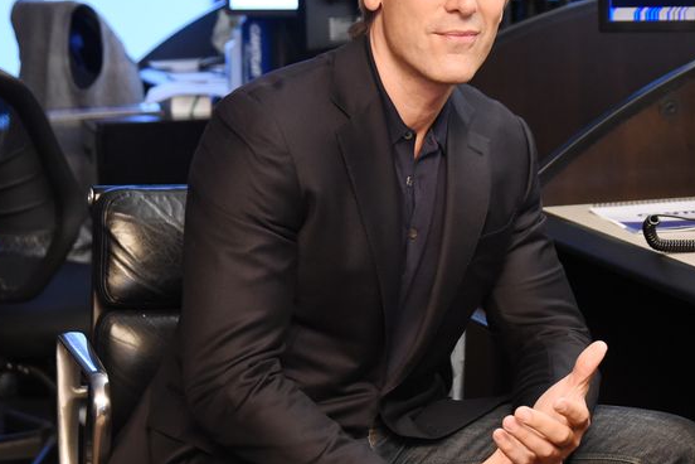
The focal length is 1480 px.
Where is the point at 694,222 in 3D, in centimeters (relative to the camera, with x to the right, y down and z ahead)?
(54, -1, 227)

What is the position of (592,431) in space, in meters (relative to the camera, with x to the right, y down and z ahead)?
(0.31, 0.25, 1.85)

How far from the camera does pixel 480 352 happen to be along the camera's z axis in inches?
97.7

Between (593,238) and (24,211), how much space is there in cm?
142

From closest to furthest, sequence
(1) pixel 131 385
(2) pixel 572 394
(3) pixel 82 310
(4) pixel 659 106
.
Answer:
(2) pixel 572 394, (1) pixel 131 385, (4) pixel 659 106, (3) pixel 82 310

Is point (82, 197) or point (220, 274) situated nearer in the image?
point (220, 274)

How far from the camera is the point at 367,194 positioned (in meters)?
1.79

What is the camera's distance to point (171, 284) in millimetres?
2022

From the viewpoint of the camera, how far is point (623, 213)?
240 centimetres

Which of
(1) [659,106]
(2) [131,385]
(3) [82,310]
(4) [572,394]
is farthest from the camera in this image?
(3) [82,310]

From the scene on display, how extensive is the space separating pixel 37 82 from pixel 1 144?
52.8 inches

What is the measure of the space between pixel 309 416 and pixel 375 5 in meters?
0.53

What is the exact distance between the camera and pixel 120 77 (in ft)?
14.9

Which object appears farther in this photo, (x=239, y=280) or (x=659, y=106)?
(x=659, y=106)

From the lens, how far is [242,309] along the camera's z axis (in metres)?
1.71

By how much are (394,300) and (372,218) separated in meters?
0.11

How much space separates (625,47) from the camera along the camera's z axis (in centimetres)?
311

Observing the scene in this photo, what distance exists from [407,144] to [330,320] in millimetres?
245

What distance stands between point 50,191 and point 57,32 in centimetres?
132

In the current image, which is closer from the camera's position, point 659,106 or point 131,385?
point 131,385

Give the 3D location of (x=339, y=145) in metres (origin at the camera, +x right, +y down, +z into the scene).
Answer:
(-0.01, -0.10, 1.78)

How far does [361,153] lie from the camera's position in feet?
5.89

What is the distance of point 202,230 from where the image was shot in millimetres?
1741
